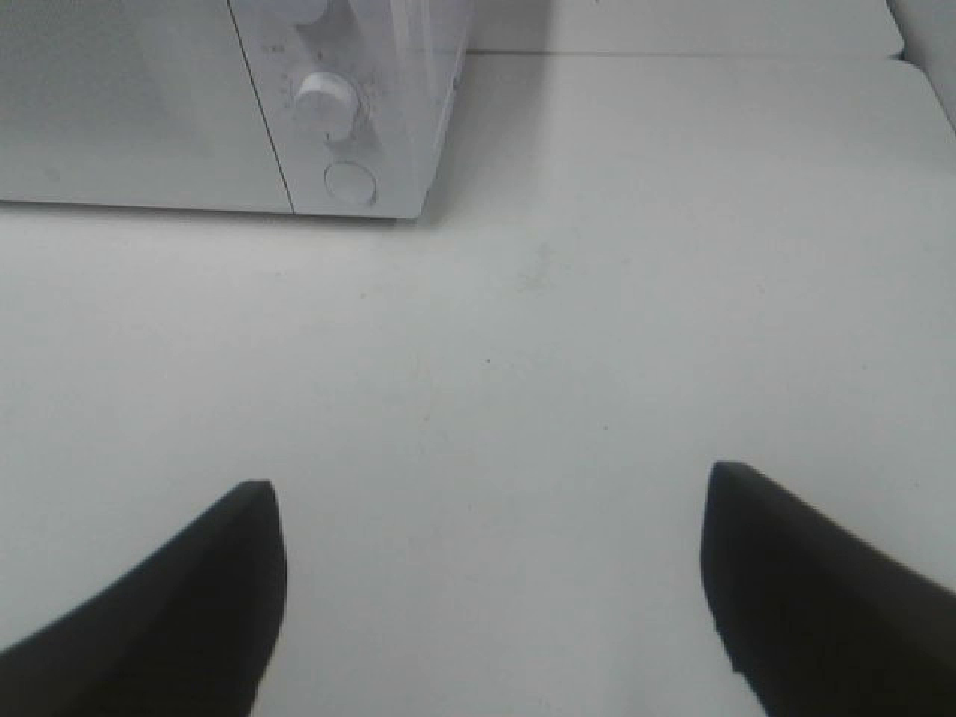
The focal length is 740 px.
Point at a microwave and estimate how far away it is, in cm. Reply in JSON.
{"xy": [247, 105], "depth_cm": 47.0}
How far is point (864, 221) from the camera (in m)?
0.550
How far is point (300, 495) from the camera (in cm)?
40.3
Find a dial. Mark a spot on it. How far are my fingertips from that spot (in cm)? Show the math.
Where the fingertips would meet: pixel (479, 524), depth ~ 12.0 cm
Dial: pixel (326, 97), depth ~ 43.8 cm
Ahead = object depth - fingertip depth = 43.8 - 12.0 = 31.8 cm
Right of the fingertips ~ -8.9 cm
Down from the fingertips ~ -16.7 cm
Distance = sqrt(ahead**2 + right**2 + down**2) = sqrt(31.8**2 + (-8.9)**2 + (-16.7)**2) = 37.0 cm
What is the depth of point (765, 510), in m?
0.108
